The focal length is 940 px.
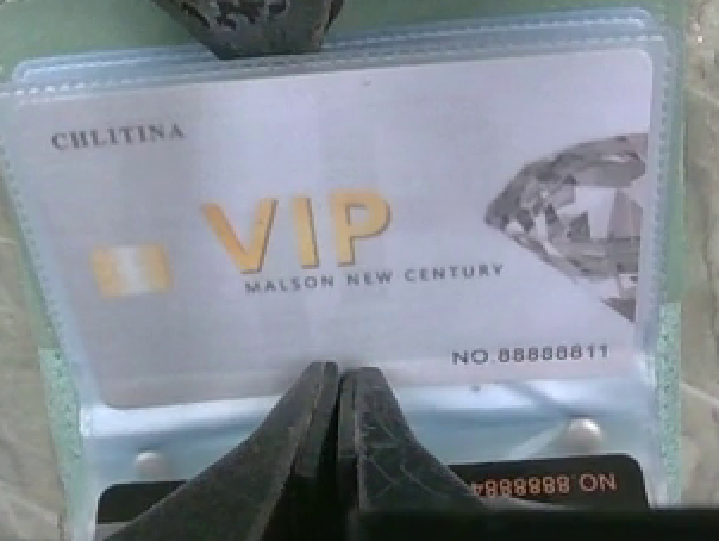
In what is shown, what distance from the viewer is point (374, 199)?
136mm

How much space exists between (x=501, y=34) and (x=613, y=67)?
0.02 m

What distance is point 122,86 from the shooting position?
5.16 inches

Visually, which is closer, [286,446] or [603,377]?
[286,446]

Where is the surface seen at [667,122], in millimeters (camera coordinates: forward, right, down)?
(132, 44, -21)

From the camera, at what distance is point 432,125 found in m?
0.13

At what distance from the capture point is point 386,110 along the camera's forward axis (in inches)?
5.15

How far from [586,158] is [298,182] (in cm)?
4.1

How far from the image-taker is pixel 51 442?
0.524ft

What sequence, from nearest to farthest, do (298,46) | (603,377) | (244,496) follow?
1. (244,496)
2. (298,46)
3. (603,377)

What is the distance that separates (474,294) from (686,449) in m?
0.05

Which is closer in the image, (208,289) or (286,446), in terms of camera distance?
(286,446)

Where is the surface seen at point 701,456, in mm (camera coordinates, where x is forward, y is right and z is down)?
(157, 58, 31)

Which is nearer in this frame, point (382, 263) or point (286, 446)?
point (286, 446)

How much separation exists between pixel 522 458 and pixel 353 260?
4.2 cm

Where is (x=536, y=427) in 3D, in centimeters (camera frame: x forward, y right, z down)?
(15.0, 2.9, 2.5)

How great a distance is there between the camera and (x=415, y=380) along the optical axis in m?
0.15

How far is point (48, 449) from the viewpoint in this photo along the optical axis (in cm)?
16.0

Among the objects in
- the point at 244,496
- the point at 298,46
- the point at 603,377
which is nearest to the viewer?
the point at 244,496

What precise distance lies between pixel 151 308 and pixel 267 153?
0.03 m

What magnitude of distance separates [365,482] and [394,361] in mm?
53

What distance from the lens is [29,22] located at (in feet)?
0.46

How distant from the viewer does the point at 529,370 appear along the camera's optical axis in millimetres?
147
